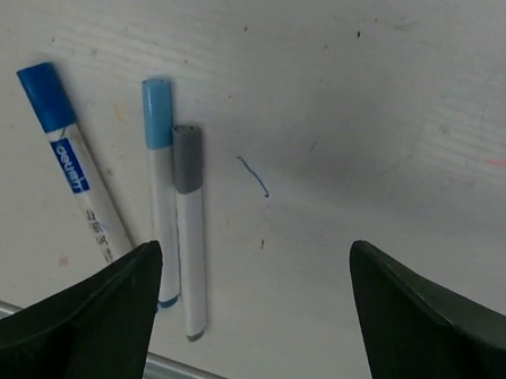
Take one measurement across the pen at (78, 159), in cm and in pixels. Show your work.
Actual size ≈ 1.4 cm
Endpoints: (61, 167), (89, 155)
Size in pixels = sqrt((89 - 61)^2 + (167 - 155)^2) = 30 px
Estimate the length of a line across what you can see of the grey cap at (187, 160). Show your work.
Actual size ≈ 1.4 cm
Endpoints: (173, 160), (203, 160)
Size in pixels = 203 - 173 = 30 px
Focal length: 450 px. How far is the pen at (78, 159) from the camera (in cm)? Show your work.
Distance from the camera = focal length * actual size / size in pixels = 450 * 1.4 / 30 = 21.0 cm
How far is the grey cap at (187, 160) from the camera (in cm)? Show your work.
Distance from the camera = focal length * actual size / size in pixels = 450 * 1.4 / 30 = 21.0 cm
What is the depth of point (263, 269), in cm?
22.9
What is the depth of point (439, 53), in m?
0.172
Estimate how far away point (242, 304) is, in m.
0.240
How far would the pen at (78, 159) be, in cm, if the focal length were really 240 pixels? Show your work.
Distance from the camera = focal length * actual size / size in pixels = 240 * 1.4 / 30 = 11.2 cm
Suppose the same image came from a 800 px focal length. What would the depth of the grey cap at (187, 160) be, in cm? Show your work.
Distance from the camera = focal length * actual size / size in pixels = 800 * 1.4 / 30 = 37.3 cm
